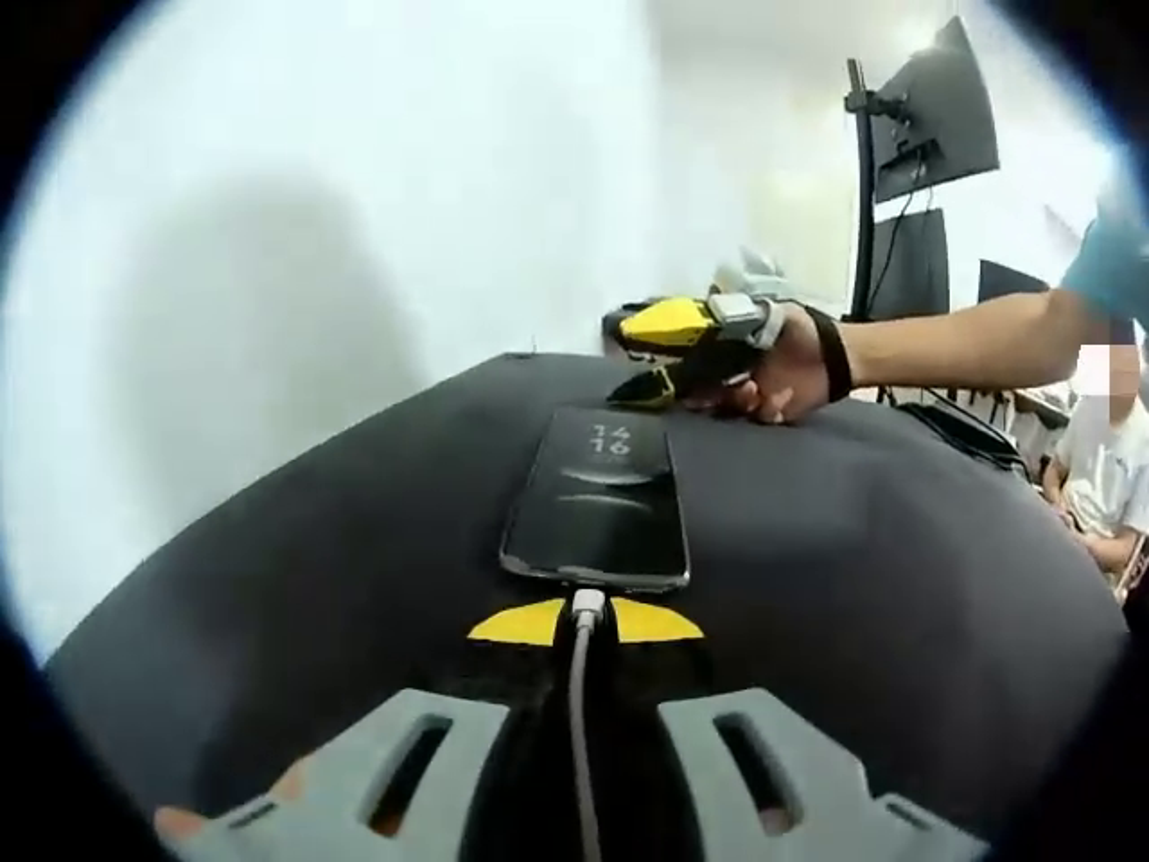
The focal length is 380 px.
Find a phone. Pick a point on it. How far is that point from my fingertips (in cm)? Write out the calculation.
Where the fingertips would meet: pixel (574, 579), depth ≈ 12.4 cm
Phone: pixel (600, 498), depth ≈ 18.2 cm
Ahead = object depth - fingertip depth = 18.2 - 12.4 = 5.8 cm
Right of the fingertips ≈ 1.2 cm
Down from the fingertips ≈ -1.9 cm
Total distance = √(ahead² + right² + down²) = √(5.8² + 1.2² + (-1.9)²) = 6.2 cm
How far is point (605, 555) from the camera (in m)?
0.15
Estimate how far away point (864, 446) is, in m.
0.27
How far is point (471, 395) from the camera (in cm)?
32.0
